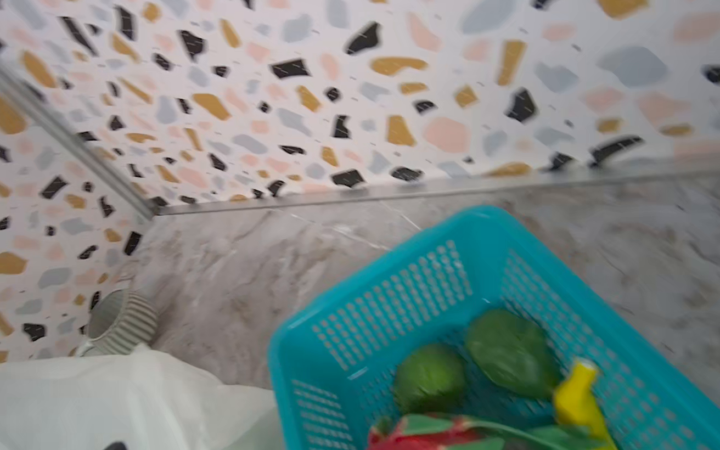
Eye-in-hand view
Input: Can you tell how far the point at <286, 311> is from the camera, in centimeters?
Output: Somewhere near 50.8 centimeters.
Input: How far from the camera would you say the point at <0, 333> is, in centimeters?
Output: 57.8 centimeters from the camera.
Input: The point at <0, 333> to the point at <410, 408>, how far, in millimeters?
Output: About 738 millimeters apart.
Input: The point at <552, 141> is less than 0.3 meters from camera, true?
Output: no
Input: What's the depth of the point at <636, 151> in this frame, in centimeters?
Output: About 47.7 centimeters from the camera.
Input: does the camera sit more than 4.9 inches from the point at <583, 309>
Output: yes
